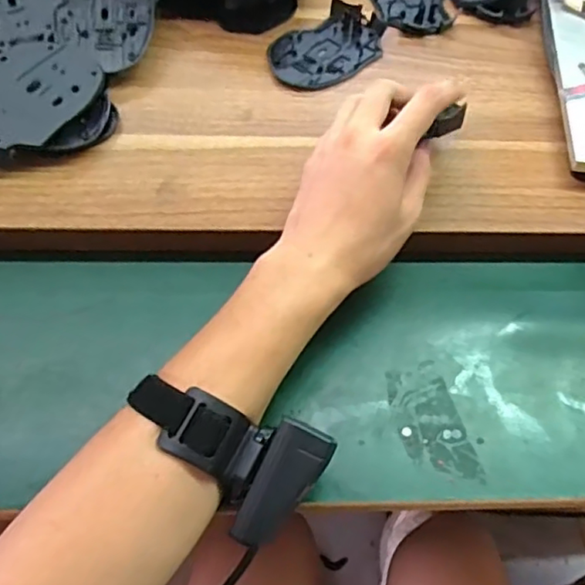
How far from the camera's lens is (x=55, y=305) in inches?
16.16

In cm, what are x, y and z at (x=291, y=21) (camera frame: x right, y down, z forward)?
(0.0, -24.8, 56.3)

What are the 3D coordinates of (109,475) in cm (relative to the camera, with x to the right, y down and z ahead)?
(-8.9, 9.0, 30.0)

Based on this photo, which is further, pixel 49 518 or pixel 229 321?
pixel 229 321

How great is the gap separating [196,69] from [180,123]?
0.227ft

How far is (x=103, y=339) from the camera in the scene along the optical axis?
404 millimetres

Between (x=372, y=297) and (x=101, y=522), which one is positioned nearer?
(x=101, y=522)

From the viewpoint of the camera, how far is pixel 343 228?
1.184 feet

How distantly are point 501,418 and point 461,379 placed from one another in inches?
1.39

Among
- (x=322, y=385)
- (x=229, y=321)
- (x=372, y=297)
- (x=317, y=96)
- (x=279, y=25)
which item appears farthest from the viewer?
(x=279, y=25)

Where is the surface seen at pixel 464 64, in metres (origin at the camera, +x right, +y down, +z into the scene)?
(0.155, -0.203, 0.538)

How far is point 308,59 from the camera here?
52.9 centimetres

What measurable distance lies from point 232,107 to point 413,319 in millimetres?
226

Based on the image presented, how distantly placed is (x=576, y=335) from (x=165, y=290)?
0.287m

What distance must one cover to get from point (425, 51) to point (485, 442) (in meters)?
0.358

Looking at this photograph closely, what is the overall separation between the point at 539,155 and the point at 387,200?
185 millimetres

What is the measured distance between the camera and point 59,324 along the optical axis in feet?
1.329

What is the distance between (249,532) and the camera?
0.315 metres

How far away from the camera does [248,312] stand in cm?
34.4

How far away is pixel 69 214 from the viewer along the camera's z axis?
435mm

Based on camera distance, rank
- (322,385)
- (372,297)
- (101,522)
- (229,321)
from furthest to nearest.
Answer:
(372,297) > (322,385) > (229,321) > (101,522)

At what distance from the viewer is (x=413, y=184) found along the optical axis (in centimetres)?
38.7

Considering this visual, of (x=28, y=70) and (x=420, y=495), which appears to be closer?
(x=420, y=495)
